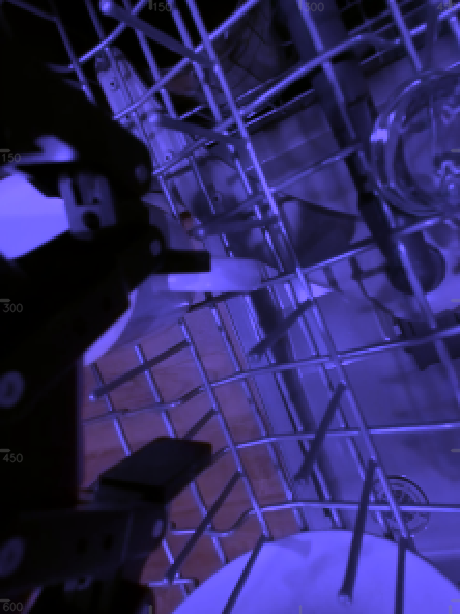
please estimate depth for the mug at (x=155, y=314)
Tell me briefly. Roughly 8.1 inches.
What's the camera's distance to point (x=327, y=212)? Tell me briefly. Approximately 10.3 inches.
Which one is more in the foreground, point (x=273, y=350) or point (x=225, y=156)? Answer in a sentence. Point (x=225, y=156) is nearer the lens.
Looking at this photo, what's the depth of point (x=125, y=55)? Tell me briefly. Roughly 11.2 inches from the viewpoint.
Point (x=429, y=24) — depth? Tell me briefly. 7.9 inches or so.
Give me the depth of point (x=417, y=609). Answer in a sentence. I'd estimate 8.4 inches.
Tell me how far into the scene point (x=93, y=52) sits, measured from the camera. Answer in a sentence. It's about 10.3 inches away.
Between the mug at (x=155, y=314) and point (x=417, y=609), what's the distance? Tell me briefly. roughly 6.7 inches
